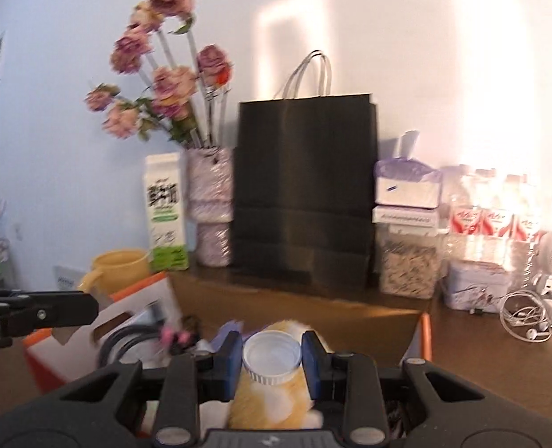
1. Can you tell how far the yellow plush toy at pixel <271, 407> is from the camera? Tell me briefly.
Close to 174 mm.
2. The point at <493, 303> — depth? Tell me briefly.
435 mm.
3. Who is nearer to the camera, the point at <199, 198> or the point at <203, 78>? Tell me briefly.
Looks like the point at <203, 78>.
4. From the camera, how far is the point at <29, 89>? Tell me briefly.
Around 1089 mm.
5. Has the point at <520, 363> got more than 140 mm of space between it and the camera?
yes
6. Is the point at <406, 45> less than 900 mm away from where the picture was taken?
yes
